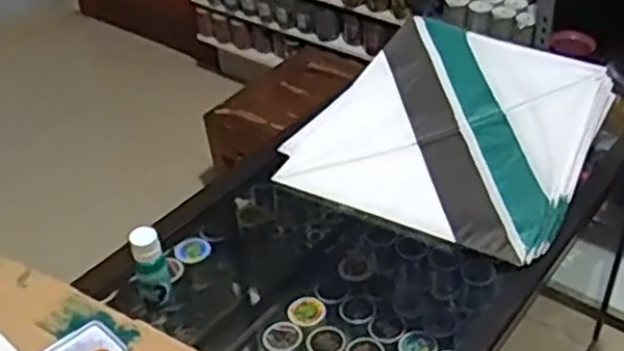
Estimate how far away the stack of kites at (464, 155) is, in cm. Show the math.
Edge pixels: (283, 142), (555, 234)
True size ≈ 40.2 cm
Size in pixels = √((555 - 283)² + (234 - 142)²) = 287 px
Focal length ≈ 750 px
Distance from the camera = focal length · true size / size in pixels = 750 · 40.2 / 287 = 105.1 cm
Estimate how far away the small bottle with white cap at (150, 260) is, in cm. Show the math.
Edge pixels: (141, 225), (159, 304)
True size ≈ 8.7 cm
Size in pixels = √((159 - 141)² + (304 - 225)²) = 81 px
Distance from the camera = focal length · true size / size in pixels = 750 · 8.7 / 81 = 80.6 cm
